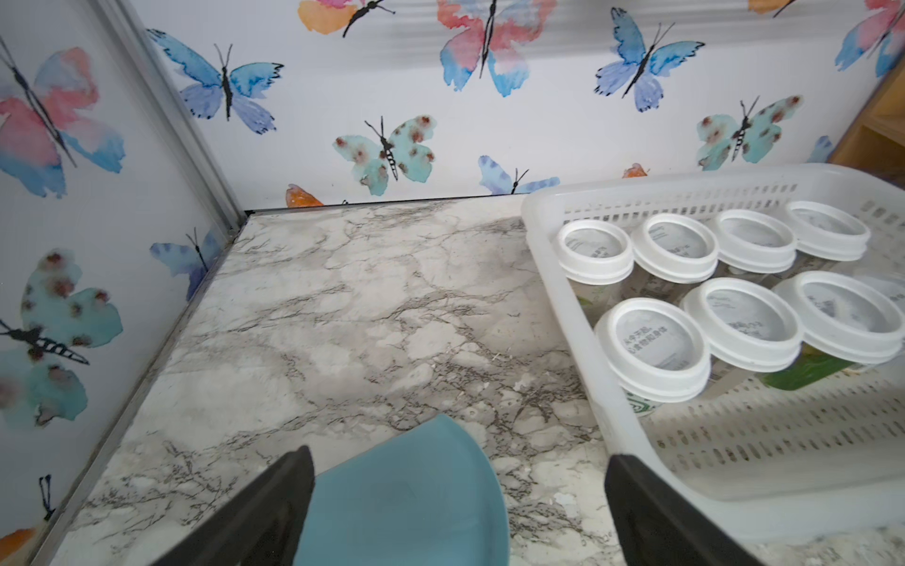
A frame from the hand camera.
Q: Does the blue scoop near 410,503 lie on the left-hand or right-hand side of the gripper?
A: Left
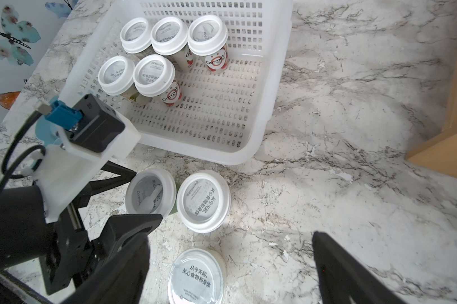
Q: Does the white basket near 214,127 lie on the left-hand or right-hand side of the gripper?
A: Left
